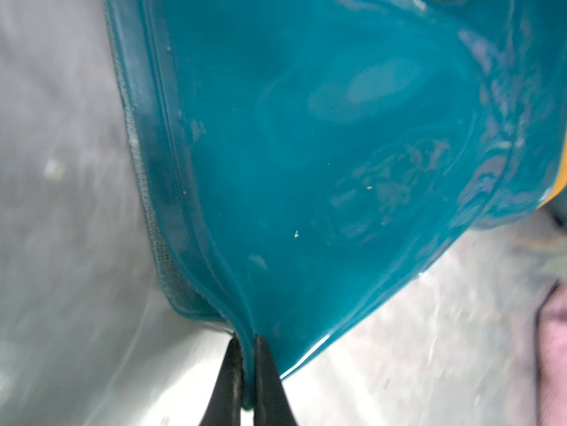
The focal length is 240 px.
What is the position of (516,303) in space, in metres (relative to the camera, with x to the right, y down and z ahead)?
(0.256, 0.094, 0.297)

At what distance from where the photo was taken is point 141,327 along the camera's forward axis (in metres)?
0.089

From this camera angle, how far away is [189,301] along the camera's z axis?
9.9cm

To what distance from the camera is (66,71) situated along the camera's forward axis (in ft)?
0.252

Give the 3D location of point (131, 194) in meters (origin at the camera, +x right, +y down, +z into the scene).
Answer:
(-0.061, -0.007, 0.088)

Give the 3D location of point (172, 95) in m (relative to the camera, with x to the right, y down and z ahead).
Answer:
(-0.046, -0.045, 0.093)

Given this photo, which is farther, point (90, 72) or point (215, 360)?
point (215, 360)

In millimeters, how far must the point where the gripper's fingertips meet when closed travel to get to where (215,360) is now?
26

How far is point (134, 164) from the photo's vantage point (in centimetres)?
8.8

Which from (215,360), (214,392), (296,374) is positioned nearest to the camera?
(214,392)

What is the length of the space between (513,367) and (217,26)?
406mm

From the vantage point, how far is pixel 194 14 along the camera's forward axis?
0.093 meters

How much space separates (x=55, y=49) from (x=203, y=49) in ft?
0.173

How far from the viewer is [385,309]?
0.173 metres

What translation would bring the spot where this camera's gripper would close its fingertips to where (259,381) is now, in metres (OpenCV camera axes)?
(0.005, -0.005, -0.027)

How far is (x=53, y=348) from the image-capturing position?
7.3 centimetres

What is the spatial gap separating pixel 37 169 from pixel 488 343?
0.364 m

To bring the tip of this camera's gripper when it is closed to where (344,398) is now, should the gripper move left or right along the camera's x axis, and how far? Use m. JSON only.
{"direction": "right", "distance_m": 0.048}

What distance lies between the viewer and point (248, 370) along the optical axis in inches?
2.88

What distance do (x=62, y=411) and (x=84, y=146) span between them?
0.089m

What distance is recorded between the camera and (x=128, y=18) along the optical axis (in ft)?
0.280

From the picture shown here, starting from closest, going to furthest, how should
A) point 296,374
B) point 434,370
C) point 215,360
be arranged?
point 215,360
point 296,374
point 434,370

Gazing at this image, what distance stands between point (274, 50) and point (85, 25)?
0.238 feet

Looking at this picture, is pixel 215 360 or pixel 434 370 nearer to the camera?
pixel 215 360

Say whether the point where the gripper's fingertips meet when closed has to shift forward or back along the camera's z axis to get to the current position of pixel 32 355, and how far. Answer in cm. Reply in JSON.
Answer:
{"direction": "back", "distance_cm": 2.4}

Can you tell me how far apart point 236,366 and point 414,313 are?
0.166m
